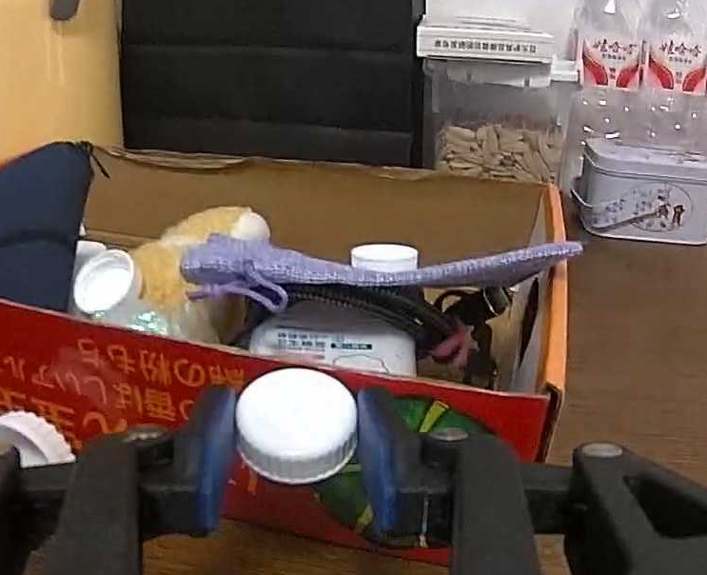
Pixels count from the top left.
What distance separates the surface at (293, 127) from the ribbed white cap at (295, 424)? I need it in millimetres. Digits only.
458
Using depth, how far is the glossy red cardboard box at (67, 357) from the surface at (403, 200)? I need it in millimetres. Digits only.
236
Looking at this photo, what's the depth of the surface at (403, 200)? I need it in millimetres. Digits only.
406
